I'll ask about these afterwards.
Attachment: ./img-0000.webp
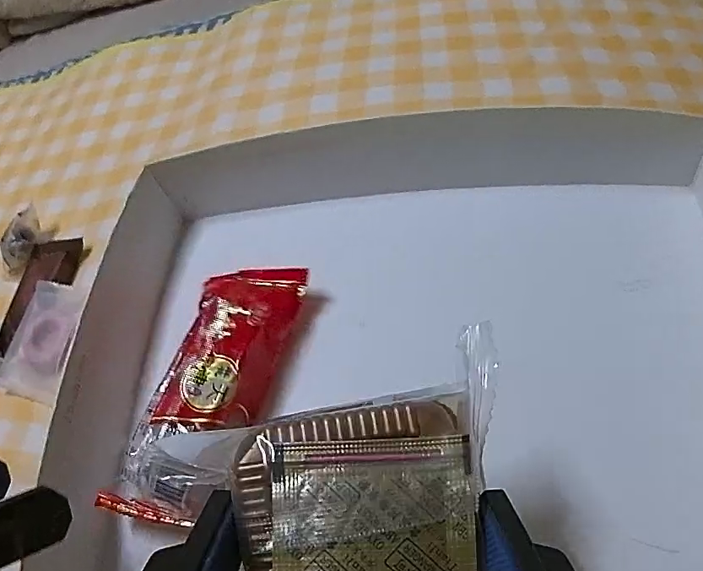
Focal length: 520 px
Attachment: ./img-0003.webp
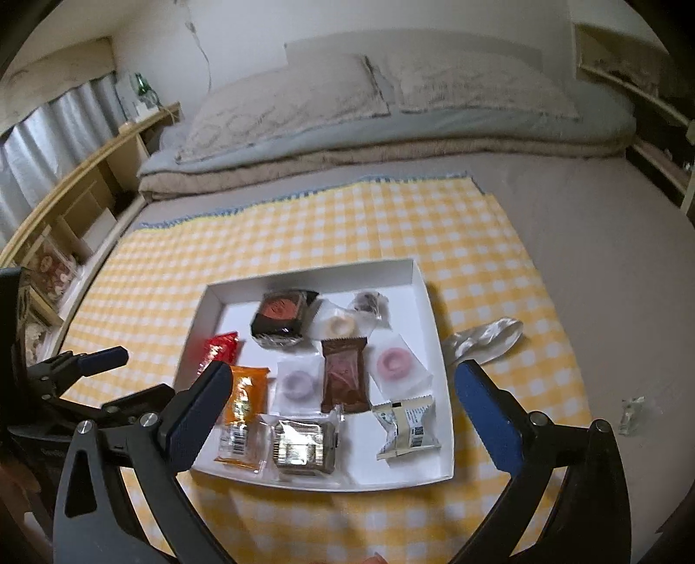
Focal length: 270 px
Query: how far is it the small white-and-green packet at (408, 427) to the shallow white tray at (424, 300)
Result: 14.4 cm
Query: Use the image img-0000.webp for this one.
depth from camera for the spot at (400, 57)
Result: 33.6 cm
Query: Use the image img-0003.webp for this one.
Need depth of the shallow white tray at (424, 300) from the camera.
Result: 29.8 cm
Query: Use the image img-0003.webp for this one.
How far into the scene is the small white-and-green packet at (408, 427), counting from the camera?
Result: 21.1 cm
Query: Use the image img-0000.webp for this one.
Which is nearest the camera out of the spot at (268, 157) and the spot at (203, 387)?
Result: The spot at (203, 387)
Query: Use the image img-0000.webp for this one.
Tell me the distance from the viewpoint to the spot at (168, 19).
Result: 52.8 cm
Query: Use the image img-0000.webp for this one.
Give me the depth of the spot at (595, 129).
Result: 22.2 cm
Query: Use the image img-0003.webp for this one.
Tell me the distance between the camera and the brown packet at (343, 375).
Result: 27.8 cm
